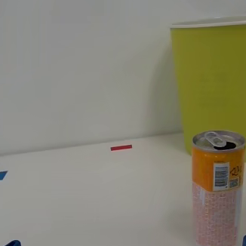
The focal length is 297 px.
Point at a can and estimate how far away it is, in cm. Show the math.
Position in the image: (217, 192)
Edge pixels: (192, 190), (240, 193)
Size in pixels = sqrt((240 - 192)^2 + (193 - 190)^2) = 48 px
Physical size ≈ 4.9 cm
Distance from the camera = focal length * physical size / size in pixels = 297 * 4.9 / 48 = 30.3 cm
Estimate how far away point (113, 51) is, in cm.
58.5
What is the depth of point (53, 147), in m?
0.674
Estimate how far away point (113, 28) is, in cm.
56.5
